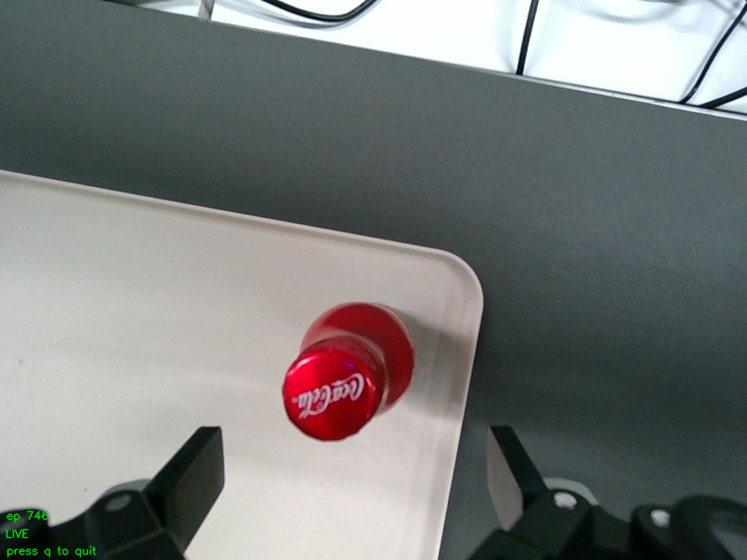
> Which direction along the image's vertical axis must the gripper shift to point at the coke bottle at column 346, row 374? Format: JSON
{"answer": "up"}
